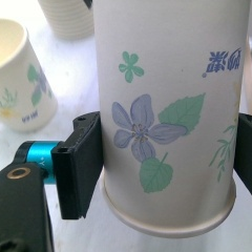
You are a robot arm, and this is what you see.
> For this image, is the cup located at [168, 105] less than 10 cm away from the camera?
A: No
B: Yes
B: Yes
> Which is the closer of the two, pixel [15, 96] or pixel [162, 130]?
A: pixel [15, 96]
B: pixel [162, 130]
B: pixel [162, 130]
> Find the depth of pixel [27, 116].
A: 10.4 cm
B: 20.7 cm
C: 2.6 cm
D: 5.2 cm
B: 20.7 cm
